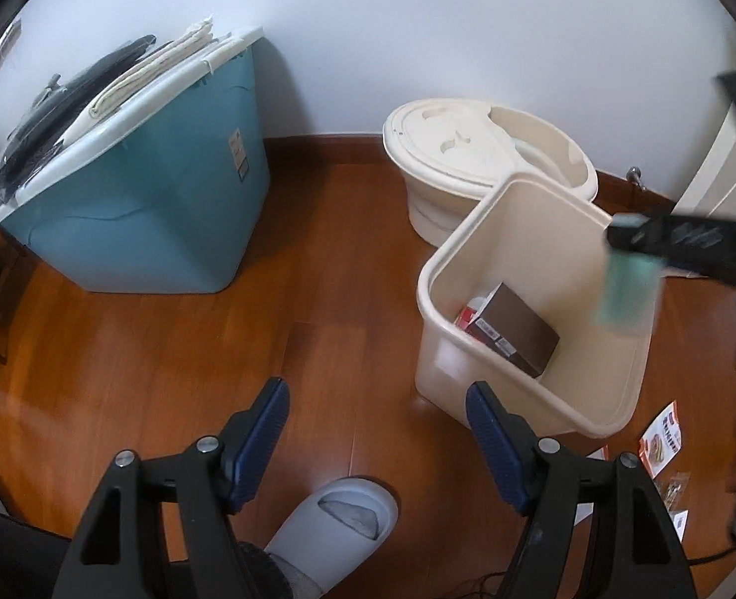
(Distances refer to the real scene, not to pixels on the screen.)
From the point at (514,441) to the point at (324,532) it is 32.7 centimeters.
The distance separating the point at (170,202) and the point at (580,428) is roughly 48.7 centimeters.
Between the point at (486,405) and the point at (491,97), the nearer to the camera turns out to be the point at (486,405).
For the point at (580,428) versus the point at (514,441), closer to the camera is the point at (514,441).
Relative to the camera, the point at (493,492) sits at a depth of 33.7 centimeters.
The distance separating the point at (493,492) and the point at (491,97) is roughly 70.5 centimeters.
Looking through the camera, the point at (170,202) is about 32.6 centimeters away.
